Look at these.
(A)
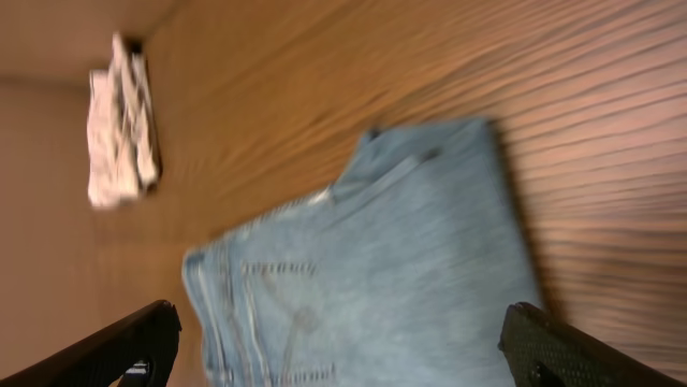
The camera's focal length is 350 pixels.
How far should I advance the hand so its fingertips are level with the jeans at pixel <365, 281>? 14.4 centimeters
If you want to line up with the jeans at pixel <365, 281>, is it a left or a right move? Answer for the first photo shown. right
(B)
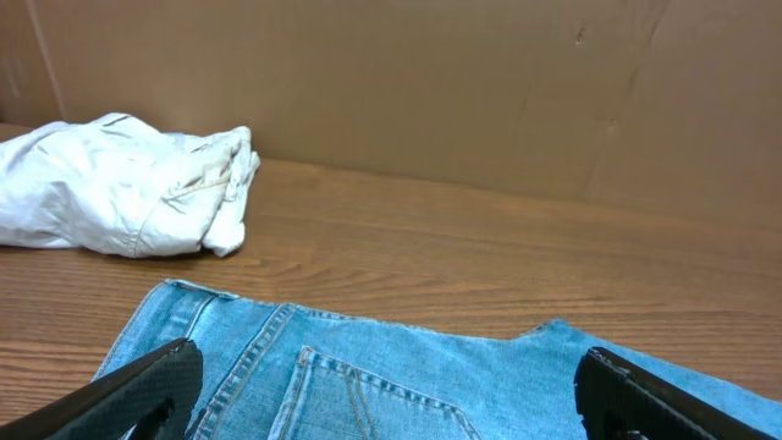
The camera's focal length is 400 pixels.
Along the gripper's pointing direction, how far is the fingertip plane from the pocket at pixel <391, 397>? 11.6 centimeters
